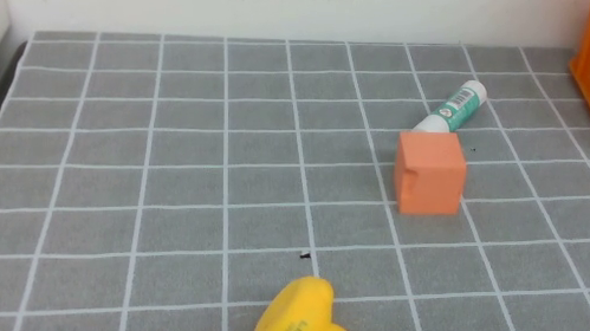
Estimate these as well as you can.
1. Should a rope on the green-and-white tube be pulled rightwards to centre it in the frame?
no
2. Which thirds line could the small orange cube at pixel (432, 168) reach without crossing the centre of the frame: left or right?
right
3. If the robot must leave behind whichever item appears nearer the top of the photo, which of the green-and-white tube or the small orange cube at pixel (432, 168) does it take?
the small orange cube
